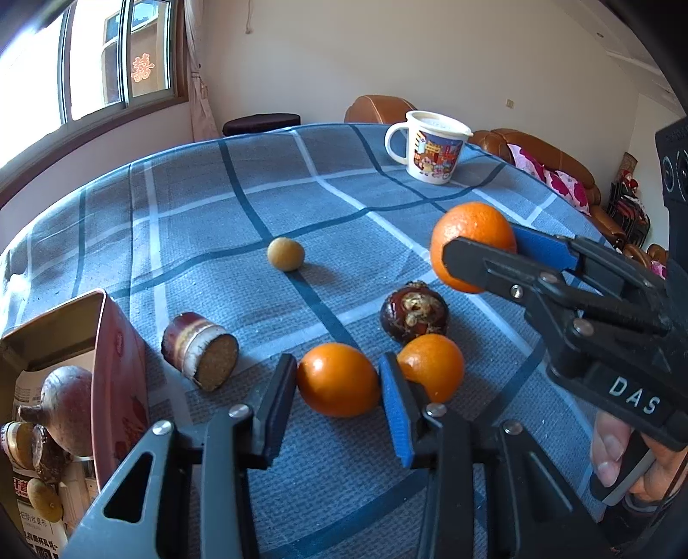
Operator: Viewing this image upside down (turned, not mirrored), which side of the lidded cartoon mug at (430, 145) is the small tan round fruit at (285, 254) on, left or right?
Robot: right
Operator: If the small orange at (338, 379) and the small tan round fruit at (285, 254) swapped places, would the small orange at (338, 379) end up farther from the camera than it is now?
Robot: yes
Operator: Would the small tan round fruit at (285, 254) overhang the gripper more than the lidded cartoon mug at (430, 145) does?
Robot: no
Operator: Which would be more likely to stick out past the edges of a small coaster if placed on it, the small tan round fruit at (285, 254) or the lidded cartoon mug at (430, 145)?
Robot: the lidded cartoon mug
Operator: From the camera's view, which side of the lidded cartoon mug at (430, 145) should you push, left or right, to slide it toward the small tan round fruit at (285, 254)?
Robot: right
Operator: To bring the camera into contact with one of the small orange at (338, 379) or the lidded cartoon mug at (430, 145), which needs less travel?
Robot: the small orange
